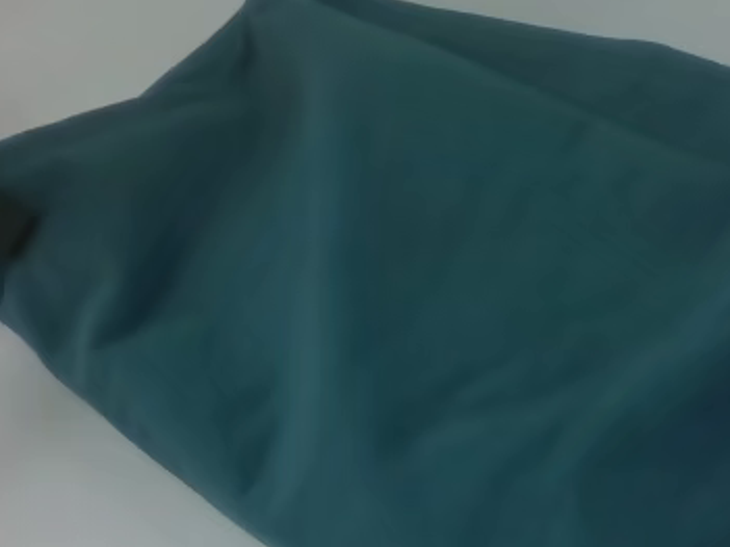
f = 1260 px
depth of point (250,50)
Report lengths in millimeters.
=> 534 mm
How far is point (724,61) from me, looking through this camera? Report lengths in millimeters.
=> 440 mm
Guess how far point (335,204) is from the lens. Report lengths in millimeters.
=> 440 mm
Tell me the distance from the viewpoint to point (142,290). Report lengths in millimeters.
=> 433 mm
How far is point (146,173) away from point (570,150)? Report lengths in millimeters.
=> 154 mm
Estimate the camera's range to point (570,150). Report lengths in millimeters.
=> 429 mm
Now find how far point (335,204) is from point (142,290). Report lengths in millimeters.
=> 72 mm
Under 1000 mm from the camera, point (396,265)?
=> Yes
